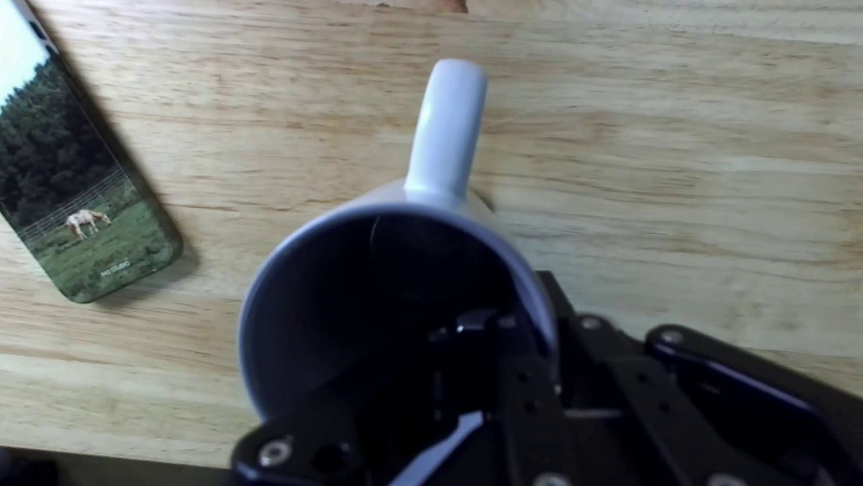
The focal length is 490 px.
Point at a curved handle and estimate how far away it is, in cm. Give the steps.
Position in the image: (445, 131)
Opposite edges: (417, 124), (477, 136)
Apparent size = √((477 − 417)² + (136 − 124)²) = 61 px
Real size ≈ 1.8 cm
Depth = focal length × real size ÷ apparent size = 490 × 1.8 ÷ 61 = 14.5 cm
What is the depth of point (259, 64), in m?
0.232
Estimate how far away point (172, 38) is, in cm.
23.0
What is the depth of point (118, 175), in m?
0.244
